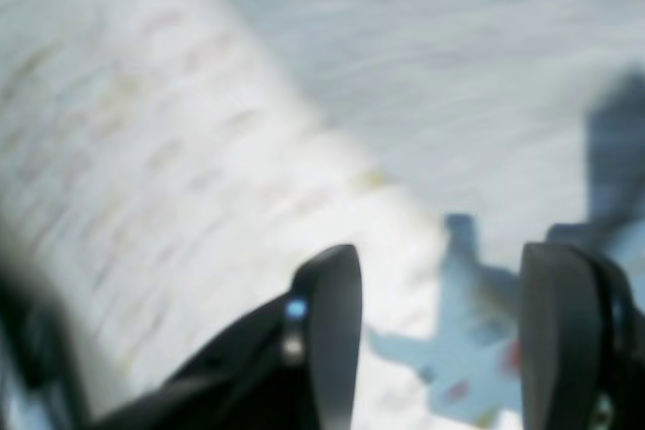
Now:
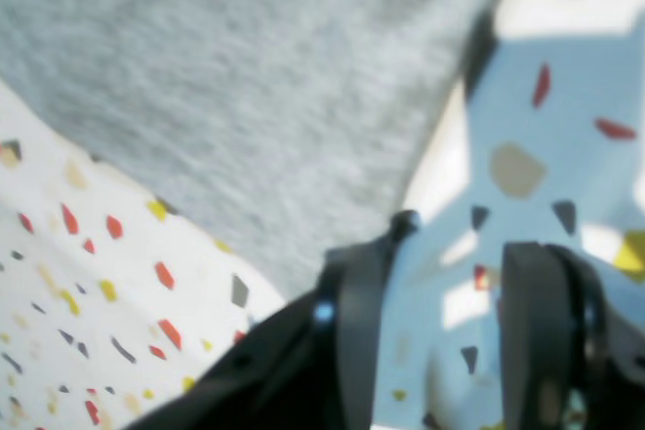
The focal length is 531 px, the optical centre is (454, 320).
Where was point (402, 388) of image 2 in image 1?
hidden
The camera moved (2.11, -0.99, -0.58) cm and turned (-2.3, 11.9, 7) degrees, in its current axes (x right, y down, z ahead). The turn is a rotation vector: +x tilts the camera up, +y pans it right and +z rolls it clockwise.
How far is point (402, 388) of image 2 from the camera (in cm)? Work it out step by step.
In image 1: hidden, so can't triangulate
Depth: about 16.5 cm
